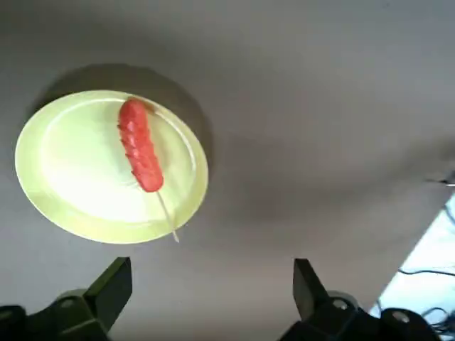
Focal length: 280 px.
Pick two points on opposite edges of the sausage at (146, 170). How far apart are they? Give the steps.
Actual span ≈ 2.8 cm
Edges: (133, 174), (160, 167)
Span in pixels = sqrt((160 - 133)^2 + (174 - 167)^2) = 28 px
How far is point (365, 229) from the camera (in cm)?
41.5
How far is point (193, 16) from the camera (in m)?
0.229
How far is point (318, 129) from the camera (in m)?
0.308
